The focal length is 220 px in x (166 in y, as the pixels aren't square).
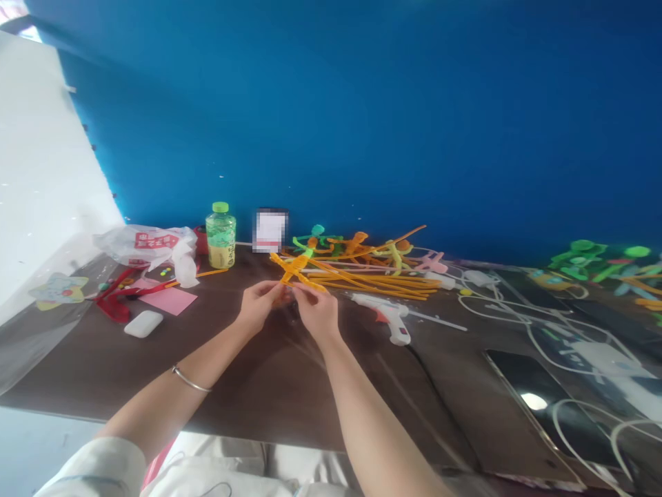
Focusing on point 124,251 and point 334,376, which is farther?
point 124,251

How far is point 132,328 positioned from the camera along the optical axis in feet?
0.895

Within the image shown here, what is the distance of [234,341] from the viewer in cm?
28.4

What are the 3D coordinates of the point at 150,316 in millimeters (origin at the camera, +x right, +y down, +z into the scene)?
(-295, 156, 297)

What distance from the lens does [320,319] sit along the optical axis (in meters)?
0.343

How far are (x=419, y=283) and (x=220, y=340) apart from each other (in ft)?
1.616

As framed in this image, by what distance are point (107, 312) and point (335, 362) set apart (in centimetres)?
39.0

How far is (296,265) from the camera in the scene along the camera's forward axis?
379 millimetres

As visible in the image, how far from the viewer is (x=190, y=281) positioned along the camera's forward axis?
0.364 meters

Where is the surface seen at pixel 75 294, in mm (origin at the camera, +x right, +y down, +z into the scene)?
(-443, 112, 270)

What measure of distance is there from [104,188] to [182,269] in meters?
0.327

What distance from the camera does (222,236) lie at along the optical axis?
0.403 meters

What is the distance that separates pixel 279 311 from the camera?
0.420 metres

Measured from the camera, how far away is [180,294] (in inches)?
14.67

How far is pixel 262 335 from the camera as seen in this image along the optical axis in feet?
1.202

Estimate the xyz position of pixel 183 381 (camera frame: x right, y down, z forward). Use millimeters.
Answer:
(-169, 213, 222)

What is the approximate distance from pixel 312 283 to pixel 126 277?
1.310 feet

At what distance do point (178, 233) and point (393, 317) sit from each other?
515 millimetres

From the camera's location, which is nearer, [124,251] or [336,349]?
[336,349]

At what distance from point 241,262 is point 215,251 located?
0.118 meters
